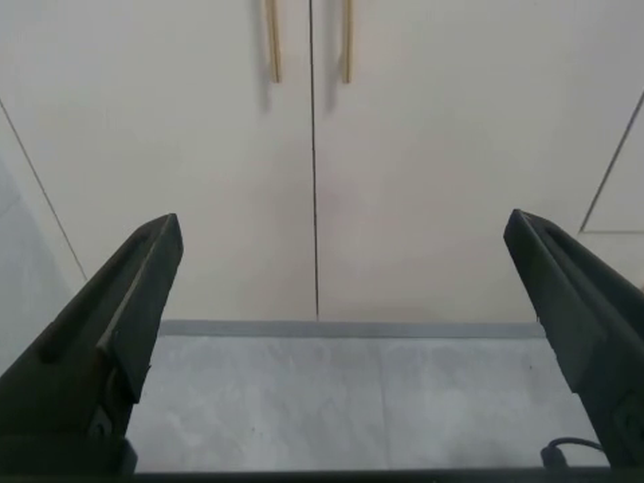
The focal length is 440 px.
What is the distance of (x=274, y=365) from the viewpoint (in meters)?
0.869

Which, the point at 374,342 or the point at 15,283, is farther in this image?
the point at 374,342

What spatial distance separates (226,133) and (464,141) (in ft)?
1.052

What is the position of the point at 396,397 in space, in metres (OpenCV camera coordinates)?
(0.142, 0.293, 0.818)

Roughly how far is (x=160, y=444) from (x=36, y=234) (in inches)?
16.16

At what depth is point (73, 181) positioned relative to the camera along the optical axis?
634 mm

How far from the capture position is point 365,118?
1.878 ft

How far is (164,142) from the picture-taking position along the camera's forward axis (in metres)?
0.595

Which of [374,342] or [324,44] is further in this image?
[374,342]

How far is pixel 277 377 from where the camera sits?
852 millimetres

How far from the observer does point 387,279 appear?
0.758 meters

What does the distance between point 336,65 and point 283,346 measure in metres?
0.578

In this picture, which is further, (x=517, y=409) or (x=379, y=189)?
(x=517, y=409)

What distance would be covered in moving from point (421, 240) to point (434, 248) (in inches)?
1.08

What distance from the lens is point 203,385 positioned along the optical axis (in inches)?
33.03

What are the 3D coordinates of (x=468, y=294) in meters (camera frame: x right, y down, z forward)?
(0.264, 0.094, 0.780)

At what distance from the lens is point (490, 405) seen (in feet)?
2.633

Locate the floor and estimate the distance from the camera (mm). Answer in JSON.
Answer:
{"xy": [329, 401], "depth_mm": 813}
